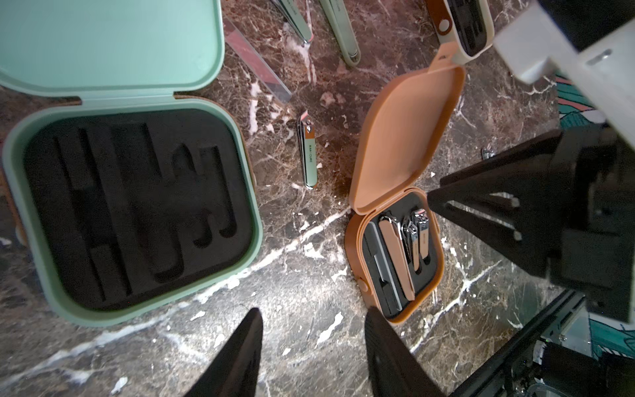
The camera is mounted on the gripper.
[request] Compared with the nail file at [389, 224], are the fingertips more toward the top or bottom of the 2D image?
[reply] bottom
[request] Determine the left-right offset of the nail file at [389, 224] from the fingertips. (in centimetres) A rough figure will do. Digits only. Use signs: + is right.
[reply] +7
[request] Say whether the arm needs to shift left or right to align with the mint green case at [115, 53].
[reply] left
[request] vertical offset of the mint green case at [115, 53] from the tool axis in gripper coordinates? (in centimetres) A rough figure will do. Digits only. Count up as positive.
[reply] +10
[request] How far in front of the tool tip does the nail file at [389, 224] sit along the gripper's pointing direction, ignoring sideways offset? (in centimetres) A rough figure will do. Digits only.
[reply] 11
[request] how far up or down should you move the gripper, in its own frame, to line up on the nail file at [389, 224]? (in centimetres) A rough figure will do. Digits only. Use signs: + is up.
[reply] -3
